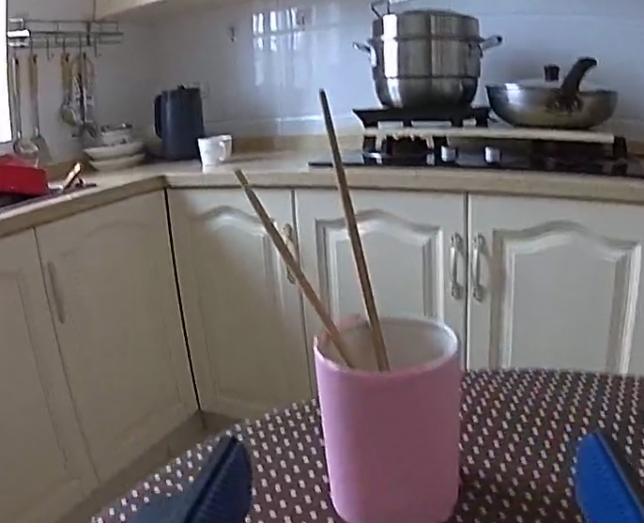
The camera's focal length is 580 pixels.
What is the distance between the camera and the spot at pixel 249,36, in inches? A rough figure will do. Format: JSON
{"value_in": 76}

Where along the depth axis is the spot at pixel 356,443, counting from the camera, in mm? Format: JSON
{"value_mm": 302}

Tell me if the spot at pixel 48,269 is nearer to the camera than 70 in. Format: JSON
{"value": true}

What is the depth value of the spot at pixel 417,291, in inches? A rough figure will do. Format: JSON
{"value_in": 49}

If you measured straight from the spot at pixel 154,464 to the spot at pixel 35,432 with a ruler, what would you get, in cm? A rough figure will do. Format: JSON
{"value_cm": 43}

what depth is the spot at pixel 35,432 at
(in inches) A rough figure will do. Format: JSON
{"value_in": 45}

